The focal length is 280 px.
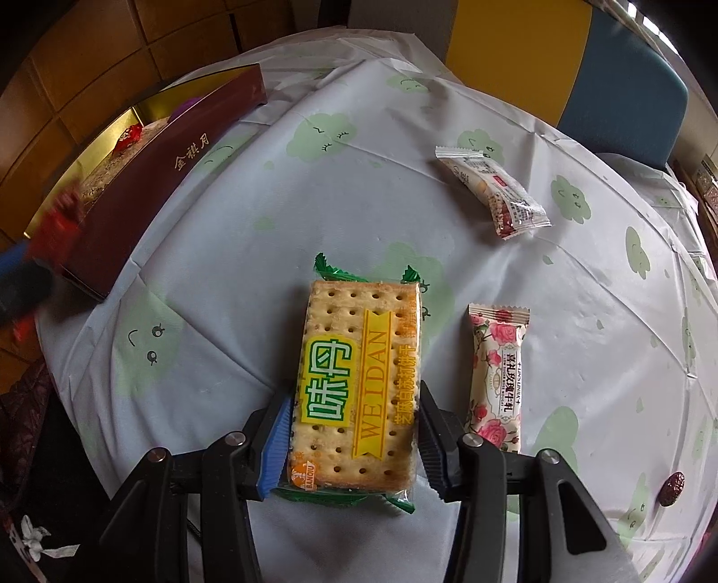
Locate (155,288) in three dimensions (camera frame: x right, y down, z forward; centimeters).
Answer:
(-11.9, -1.5, 13.6)

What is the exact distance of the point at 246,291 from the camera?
13.9 cm

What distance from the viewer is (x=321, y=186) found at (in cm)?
16.8

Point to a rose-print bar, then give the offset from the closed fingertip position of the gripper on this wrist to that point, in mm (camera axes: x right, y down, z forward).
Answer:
(496,381), offset (63, -6, -21)

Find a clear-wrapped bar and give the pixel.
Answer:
(494, 193)

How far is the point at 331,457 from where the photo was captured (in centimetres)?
9.3

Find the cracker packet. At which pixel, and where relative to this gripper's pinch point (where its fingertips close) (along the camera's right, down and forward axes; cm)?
(359, 381), offset (0.2, -1.0, -2.6)

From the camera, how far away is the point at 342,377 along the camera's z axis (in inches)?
4.08

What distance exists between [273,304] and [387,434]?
0.084 meters

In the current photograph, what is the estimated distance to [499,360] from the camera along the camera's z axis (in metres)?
0.113

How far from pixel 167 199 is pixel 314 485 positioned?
0.225 meters

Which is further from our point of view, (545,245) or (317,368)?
(545,245)

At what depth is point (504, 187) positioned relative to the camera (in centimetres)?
15.5

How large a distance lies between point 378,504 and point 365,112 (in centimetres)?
28.8

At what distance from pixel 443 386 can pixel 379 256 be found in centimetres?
7.6

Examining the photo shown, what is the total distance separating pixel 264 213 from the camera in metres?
0.159

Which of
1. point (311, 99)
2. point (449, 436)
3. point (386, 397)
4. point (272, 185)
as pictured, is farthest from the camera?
point (311, 99)

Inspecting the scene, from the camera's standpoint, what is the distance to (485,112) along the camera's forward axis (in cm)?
21.4

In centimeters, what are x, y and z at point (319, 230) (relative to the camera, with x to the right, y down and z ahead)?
(-1.9, -4.8, 15.4)

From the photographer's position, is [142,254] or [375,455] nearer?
[375,455]
